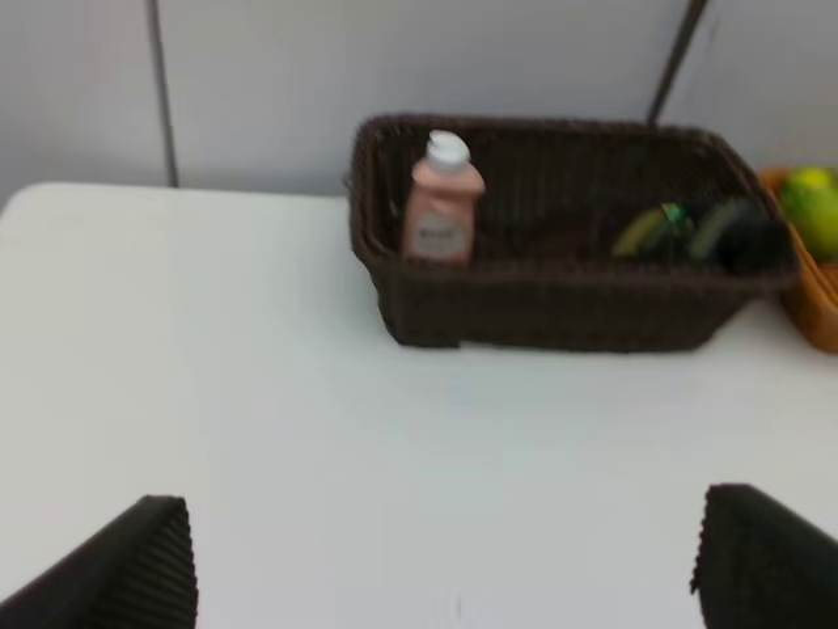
The lateral correction needed for the dark basket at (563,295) is to the right.
Counting only the direction the gripper points, the dark basket is ahead of the jaw tips by 0.371 metres.
